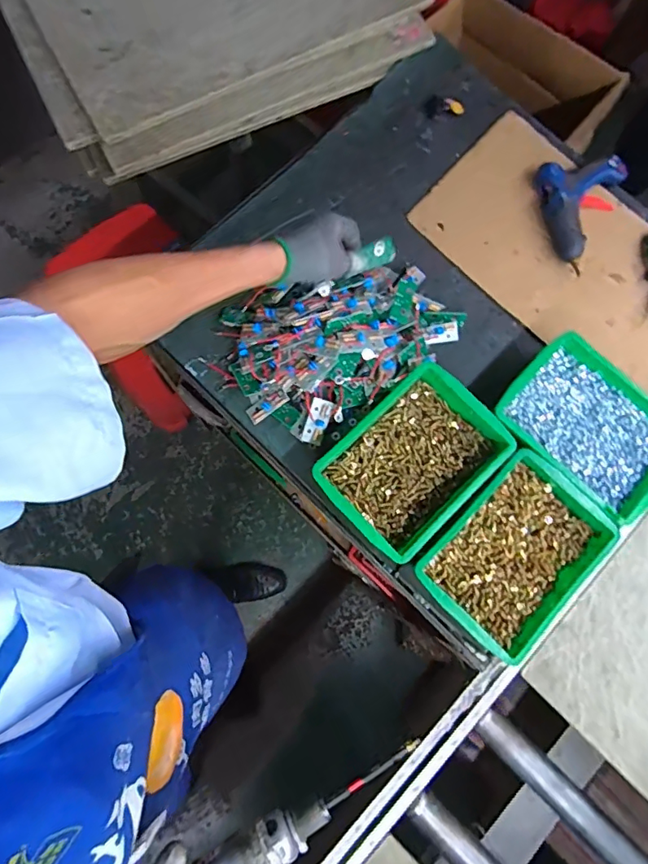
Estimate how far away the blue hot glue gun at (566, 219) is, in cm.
82.3
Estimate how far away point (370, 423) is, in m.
0.686
